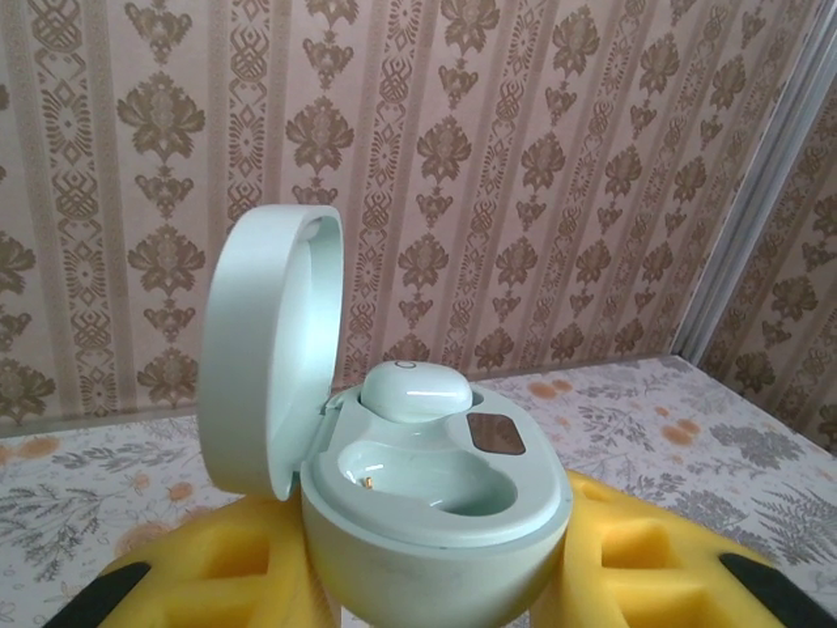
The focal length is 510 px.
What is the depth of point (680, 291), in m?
0.879
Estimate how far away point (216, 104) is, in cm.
45.7
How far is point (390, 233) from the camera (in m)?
0.591
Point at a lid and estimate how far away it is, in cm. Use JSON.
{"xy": [271, 323], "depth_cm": 5.3}
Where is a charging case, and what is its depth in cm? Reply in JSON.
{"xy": [434, 520], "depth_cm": 6.0}
